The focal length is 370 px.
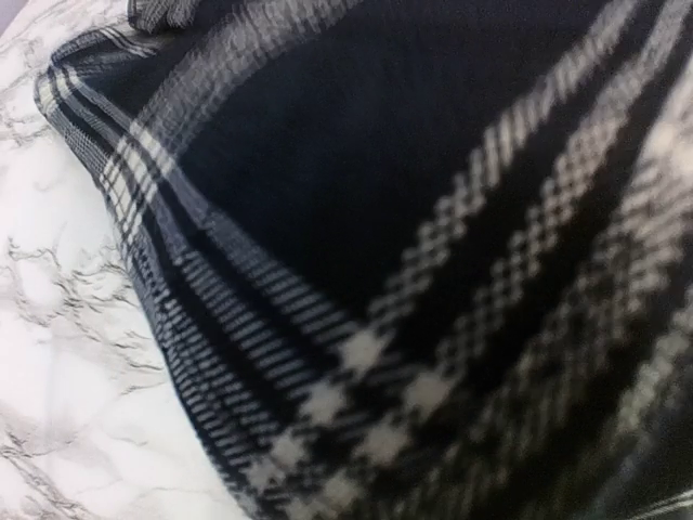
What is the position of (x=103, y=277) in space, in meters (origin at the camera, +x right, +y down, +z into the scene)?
(-0.123, 0.005, 0.151)

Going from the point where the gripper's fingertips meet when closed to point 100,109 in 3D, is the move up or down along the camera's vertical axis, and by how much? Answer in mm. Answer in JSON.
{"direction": "up", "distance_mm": 151}

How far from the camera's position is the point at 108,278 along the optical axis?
0.494 feet

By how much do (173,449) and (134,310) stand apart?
0.211 ft

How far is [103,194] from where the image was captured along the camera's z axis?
16.4cm

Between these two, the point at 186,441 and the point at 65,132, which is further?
the point at 65,132

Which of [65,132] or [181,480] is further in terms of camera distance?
[65,132]

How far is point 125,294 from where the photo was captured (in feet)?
0.486

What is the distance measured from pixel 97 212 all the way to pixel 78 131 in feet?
0.232

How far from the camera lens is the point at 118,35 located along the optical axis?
0.204m

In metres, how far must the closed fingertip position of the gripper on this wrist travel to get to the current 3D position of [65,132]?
0.256

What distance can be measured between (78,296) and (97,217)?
0.043 m

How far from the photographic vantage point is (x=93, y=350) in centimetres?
14.1

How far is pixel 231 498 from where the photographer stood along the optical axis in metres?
0.122

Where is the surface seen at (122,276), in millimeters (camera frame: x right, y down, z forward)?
(-110, 5, 151)

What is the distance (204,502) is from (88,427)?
0.223ft

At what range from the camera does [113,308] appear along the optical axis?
0.146m

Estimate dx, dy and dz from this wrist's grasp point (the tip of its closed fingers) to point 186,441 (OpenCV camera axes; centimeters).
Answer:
(-7.0, 1.9, 3.6)

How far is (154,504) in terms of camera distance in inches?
4.74

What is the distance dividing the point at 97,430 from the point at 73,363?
36 mm

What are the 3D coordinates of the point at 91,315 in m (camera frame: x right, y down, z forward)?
(-0.127, 0.024, 0.145)

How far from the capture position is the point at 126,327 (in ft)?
0.471

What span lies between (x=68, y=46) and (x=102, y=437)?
31.7cm
